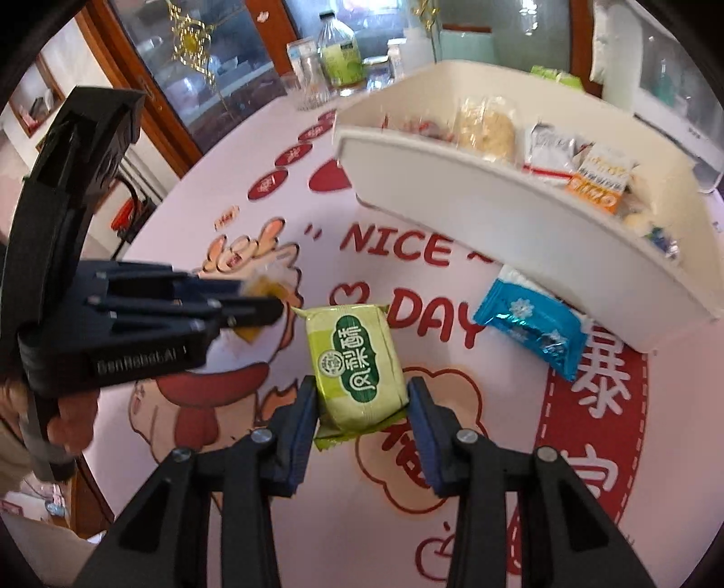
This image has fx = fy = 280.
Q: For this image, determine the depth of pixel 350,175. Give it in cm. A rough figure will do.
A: 21 centimeters.
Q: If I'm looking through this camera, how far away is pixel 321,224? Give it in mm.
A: 250 millimeters.
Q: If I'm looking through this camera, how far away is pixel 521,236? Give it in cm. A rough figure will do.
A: 14 centimeters.
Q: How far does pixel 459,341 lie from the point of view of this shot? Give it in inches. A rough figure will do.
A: 7 inches.
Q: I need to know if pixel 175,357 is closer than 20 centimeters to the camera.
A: Yes.
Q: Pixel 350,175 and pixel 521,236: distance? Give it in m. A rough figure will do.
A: 0.15 meters.
